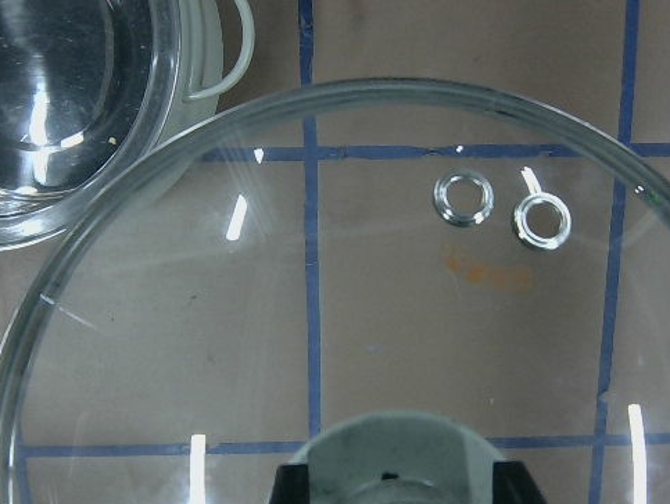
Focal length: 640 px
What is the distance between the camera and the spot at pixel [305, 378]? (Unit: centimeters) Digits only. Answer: 50.1
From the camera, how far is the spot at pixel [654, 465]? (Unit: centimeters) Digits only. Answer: 52.9
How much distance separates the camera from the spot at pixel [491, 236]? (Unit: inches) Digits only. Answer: 19.1
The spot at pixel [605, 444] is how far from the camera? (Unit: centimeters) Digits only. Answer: 52.1
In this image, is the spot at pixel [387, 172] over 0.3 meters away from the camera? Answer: Yes.
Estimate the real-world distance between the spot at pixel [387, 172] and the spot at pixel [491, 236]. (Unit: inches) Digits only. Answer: 3.7
